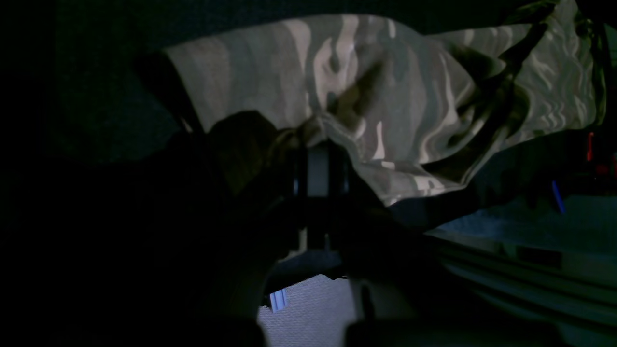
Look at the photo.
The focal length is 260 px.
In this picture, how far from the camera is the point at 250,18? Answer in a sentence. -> The camera is 15.5 cm from the point at 250,18.
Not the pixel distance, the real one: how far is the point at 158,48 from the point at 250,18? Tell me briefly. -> ~5.4 cm
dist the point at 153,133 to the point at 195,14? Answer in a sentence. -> That's roughly 6.8 cm.
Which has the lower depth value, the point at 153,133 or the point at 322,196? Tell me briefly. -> Should be the point at 322,196.
